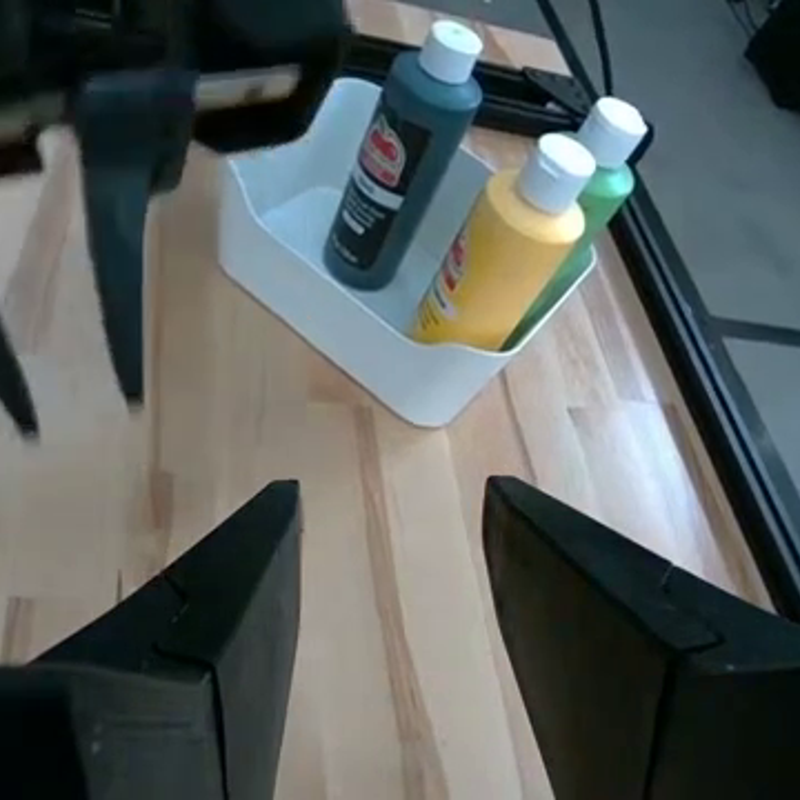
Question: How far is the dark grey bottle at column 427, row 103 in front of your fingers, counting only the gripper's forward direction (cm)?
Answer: 29.1 cm

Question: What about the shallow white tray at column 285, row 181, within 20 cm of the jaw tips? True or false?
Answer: false

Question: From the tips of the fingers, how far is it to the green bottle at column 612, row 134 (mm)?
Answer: 296 mm

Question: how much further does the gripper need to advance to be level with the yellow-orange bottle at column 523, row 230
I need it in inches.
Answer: 8.7 in

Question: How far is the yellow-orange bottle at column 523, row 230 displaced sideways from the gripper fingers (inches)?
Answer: right: 2.7 in

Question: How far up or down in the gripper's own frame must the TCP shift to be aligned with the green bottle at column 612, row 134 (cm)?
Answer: up: 5.3 cm

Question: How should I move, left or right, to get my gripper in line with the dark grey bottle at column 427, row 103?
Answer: right

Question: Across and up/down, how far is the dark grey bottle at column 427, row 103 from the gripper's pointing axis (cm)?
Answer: right: 3.3 cm and up: 6.7 cm

